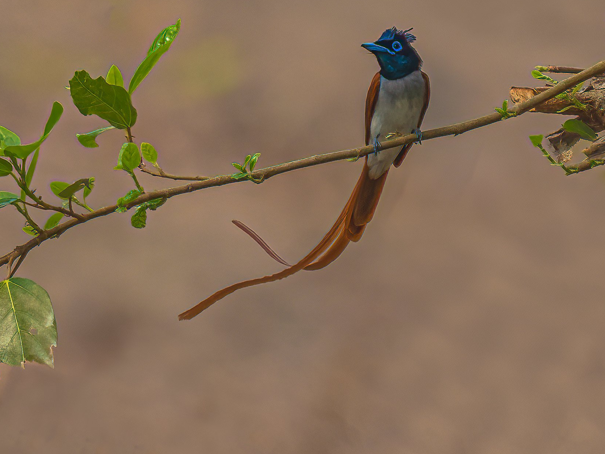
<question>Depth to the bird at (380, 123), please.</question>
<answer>It's roughly 66.1 centimetres from the lens.</answer>
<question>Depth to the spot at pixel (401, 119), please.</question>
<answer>It's roughly 65.2 centimetres from the lens.</answer>
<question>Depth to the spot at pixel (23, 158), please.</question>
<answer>It's roughly 50.4 centimetres from the lens.</answer>
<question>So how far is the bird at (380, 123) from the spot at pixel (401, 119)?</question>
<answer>1.6 centimetres or so.</answer>
